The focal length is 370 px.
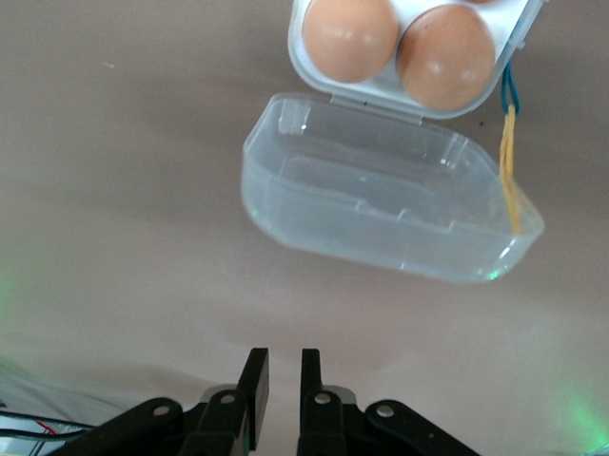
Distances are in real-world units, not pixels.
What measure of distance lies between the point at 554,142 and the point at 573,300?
161 millimetres

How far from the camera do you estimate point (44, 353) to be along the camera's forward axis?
17.45 inches

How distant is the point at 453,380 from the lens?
40.5cm

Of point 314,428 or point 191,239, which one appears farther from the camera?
point 191,239

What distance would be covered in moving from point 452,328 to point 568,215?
14.5cm

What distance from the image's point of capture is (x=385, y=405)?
11.0cm

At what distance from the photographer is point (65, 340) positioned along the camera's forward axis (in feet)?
1.380

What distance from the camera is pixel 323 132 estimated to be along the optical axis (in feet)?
0.638

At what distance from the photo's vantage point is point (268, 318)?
361mm

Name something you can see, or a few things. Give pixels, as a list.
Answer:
- yellow band (511,161)

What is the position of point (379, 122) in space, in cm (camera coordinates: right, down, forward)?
(3.8, -5.8, 19.4)

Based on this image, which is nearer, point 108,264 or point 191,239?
point 191,239

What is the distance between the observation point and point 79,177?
273 mm

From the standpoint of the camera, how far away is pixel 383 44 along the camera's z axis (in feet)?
0.506

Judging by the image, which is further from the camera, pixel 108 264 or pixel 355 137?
pixel 108 264

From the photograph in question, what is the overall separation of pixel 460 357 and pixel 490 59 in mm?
309

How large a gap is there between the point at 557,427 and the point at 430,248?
481 mm

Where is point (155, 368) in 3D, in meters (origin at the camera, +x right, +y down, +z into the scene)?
(-0.183, 0.164, 0.441)
